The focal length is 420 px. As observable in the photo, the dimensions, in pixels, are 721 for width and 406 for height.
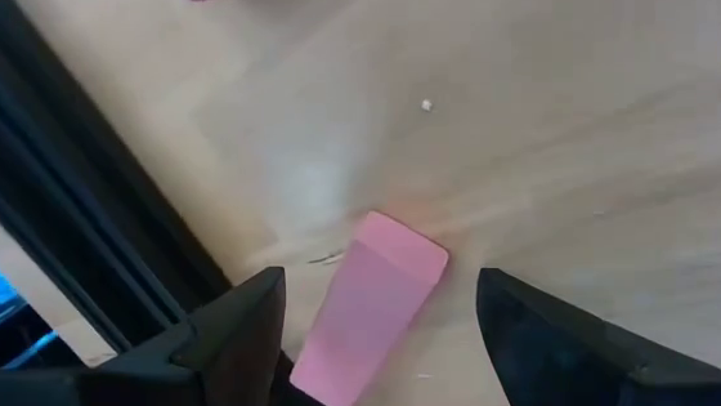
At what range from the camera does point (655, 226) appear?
87 millimetres

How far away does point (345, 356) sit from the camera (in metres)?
0.129

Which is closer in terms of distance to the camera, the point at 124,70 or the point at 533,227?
the point at 533,227

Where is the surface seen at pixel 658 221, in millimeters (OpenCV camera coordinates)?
(61, 4, 87)

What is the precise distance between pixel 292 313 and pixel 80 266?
10.1 cm

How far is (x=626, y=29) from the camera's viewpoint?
74 millimetres

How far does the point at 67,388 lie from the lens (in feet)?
0.109

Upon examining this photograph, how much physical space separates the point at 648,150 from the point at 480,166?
3.2 cm

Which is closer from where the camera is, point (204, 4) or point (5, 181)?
point (204, 4)

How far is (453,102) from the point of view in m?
0.092

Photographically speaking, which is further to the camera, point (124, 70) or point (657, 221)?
point (124, 70)

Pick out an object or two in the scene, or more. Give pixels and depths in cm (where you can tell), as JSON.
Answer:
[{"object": "flat pink block", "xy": [370, 307]}, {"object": "black frame rail", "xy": [76, 231], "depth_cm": 16.5}]

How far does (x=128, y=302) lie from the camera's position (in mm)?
177

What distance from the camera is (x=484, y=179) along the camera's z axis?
0.098 metres

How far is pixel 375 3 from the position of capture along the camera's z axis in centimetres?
8.9

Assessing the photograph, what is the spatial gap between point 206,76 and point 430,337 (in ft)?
0.334

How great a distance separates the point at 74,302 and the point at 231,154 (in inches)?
5.13

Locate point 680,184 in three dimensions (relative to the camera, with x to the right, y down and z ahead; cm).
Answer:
(6.2, -0.3, 8.2)
